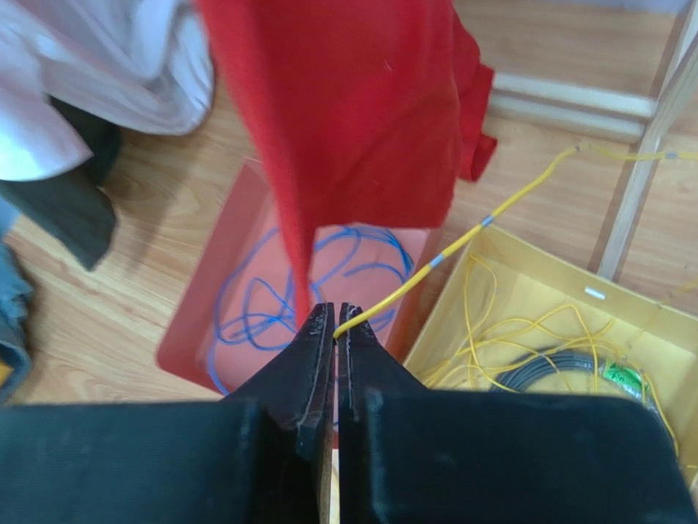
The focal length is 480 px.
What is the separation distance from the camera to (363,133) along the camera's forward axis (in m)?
0.189

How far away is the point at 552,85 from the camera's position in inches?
15.43

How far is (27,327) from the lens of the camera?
0.508 m

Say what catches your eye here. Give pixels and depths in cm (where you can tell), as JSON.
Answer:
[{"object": "yellow tray", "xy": [644, 318], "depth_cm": 33.7}, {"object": "red tray", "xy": [201, 307], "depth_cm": 42.8}, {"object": "thin yellow cable", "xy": [488, 219]}]

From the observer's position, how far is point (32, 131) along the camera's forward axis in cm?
29.4

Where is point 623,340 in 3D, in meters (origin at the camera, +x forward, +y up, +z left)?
(0.360, -0.059, -0.205)

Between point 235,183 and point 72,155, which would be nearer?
point 72,155

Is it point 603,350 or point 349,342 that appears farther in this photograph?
point 603,350

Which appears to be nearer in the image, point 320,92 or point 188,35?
point 320,92

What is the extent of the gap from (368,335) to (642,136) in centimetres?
37.9

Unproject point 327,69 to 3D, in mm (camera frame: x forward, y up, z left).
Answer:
(152, 62, 7)

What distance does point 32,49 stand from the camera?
0.318 m

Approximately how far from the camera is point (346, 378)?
0.088 m

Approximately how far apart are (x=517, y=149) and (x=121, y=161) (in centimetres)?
43.8

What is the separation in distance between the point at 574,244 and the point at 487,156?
107mm

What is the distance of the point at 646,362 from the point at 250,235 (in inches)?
13.77

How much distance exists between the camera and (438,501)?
0.030 meters

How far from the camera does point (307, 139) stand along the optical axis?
161 mm
